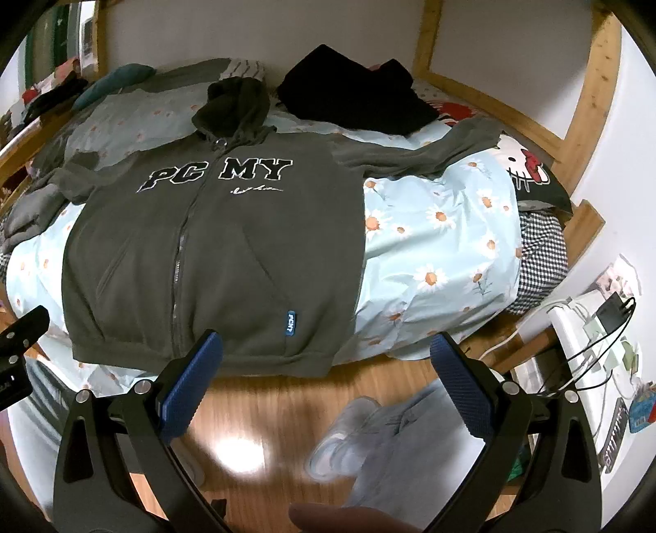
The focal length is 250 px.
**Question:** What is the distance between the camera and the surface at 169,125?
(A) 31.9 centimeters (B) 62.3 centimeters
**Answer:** B

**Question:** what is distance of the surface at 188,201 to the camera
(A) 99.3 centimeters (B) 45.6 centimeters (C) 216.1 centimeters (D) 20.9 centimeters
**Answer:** B

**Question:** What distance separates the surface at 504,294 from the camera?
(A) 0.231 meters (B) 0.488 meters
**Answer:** B

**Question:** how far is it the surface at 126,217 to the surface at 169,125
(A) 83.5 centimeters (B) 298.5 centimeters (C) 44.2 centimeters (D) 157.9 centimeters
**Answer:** C

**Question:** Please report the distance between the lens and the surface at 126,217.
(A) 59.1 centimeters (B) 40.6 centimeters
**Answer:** B

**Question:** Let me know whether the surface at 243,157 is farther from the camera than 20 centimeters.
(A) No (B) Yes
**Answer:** B

